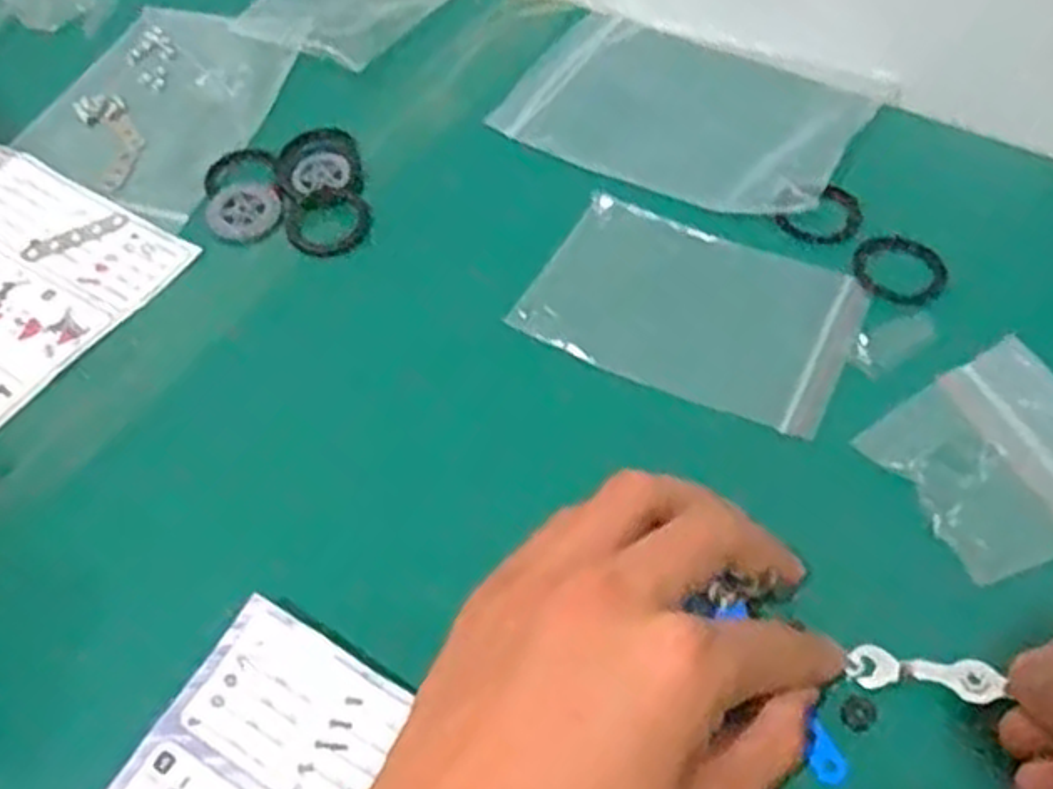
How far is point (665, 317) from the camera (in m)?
0.438
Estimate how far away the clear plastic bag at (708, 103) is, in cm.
51.9
